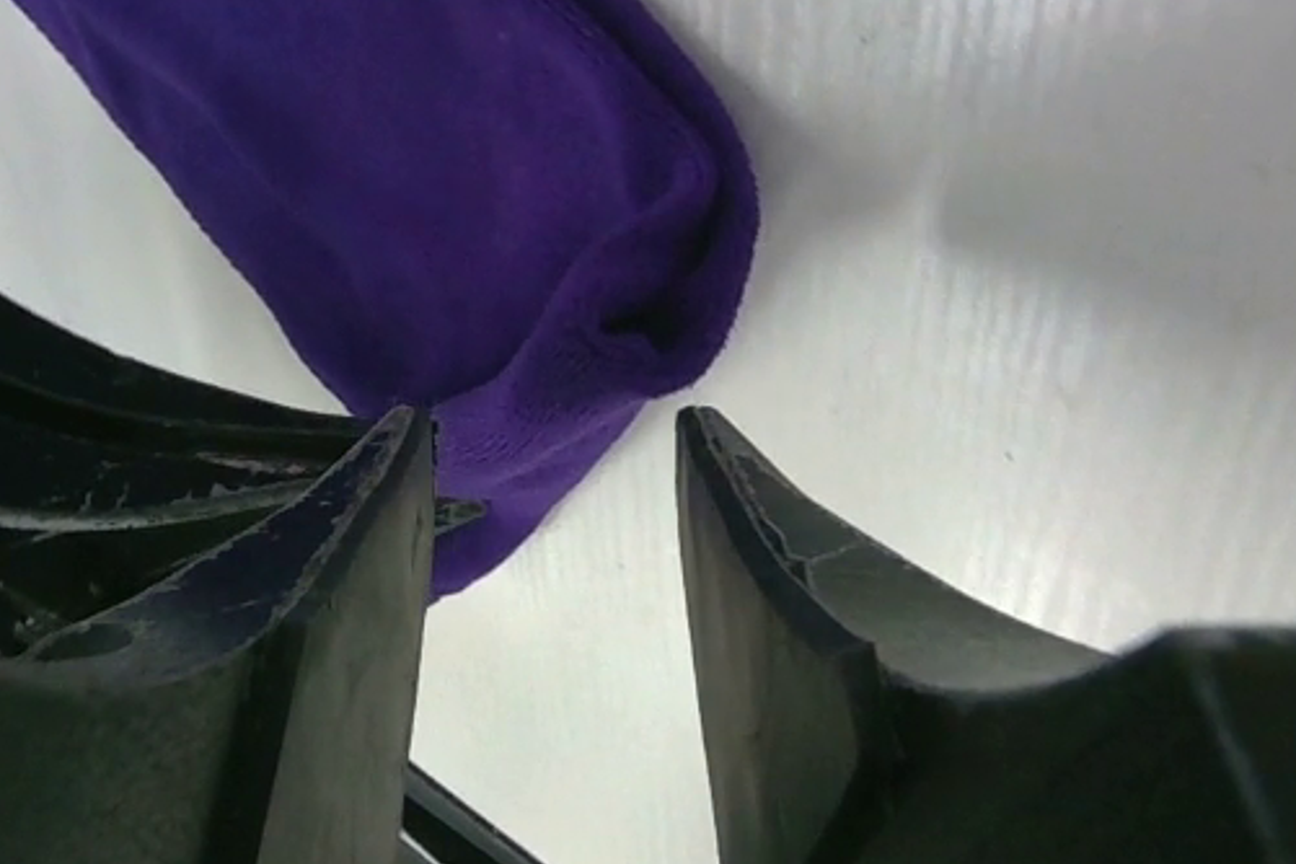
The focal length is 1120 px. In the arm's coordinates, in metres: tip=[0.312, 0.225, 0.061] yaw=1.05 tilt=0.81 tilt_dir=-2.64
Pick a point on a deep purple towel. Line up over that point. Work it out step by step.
Deep purple towel: at (420, 115)
Where the gripper would land: (775, 285)
Gap right in the image ≈ -0.082 m
Gap up in the image ≈ 0.012 m
Image right, in the arm's axes = (cos(yaw), sin(yaw)) = (cos(1.05), sin(1.05)) = (0.498, 0.867)
Image up, in the arm's axes = (-sin(yaw), cos(yaw)) = (-0.867, 0.498)
Move = gap right · image right + gap up · image up = -0.082 · (0.498, 0.867) + 0.012 · (-0.867, 0.498) = (-0.051, -0.065) m
New position = tip + move = (0.312, 0.225) + (-0.051, -0.065) = (0.261, 0.160) m
Length of the move = √((-0.051)² + (-0.065)²) = 0.083 m
Already lined up (within 0.02 m)? 0.083 ≥ 0.02, so no
